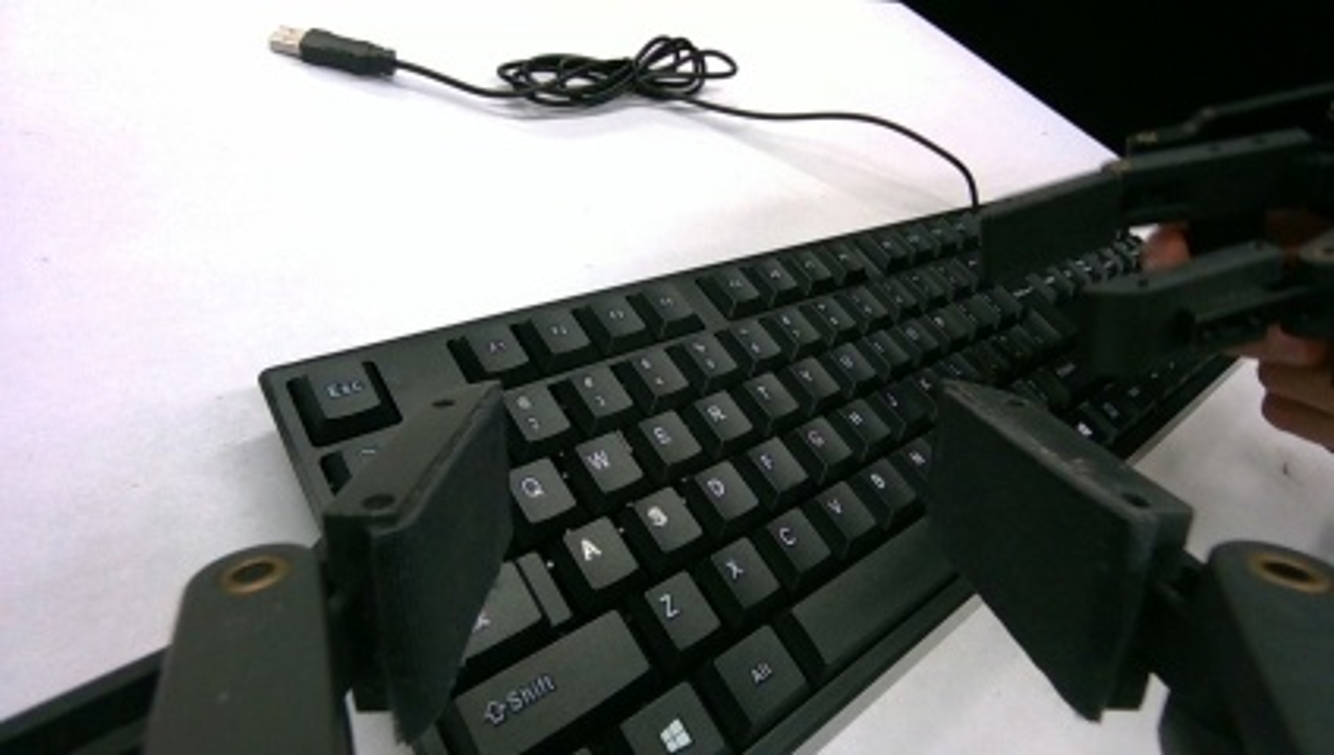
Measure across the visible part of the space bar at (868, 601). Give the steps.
True span ≈ 1.6 cm
Edges: (848, 574), (889, 630)
Span in pixels = √((889 - 848)² + (630 - 574)²) = 69 px
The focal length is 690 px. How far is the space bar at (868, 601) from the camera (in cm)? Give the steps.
Depth = focal length · true span / span in pixels = 690 · 1.6 / 69 = 16.0 cm
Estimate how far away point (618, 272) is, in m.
0.25
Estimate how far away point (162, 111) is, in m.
0.23
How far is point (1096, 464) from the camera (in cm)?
7.3
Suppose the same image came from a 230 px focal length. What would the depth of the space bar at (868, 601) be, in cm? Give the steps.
Depth = focal length · true span / span in pixels = 230 · 1.6 / 69 = 5.3 cm
